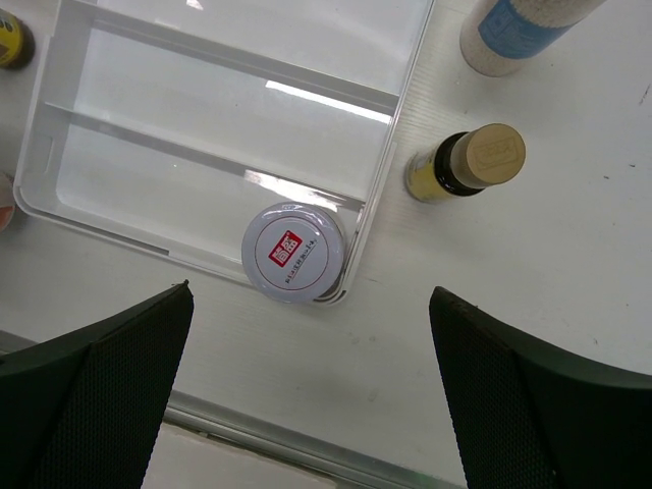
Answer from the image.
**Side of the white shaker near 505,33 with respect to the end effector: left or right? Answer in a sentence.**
Measured against the claw, the white shaker near 505,33 lies right.

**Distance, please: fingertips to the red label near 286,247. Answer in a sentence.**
From the fingertips, the distance to the red label near 286,247 comes to 3.6 in.

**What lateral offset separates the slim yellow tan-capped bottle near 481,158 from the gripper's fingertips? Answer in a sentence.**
I need to move sideways to line up with the slim yellow tan-capped bottle near 481,158, and the move is 3.0 in right.

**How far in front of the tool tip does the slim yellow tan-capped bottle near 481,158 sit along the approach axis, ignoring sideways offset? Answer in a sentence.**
Only counting the approach direction, the slim yellow tan-capped bottle near 481,158 is forward of the fingertip plane by 2.7 in.

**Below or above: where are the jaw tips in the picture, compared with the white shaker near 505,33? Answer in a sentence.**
The jaw tips appear below the white shaker near 505,33 in the picture.

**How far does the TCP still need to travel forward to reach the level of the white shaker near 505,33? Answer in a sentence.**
The remaining forward travel before the fingers are even with the white shaker near 505,33 is 7.3 in.

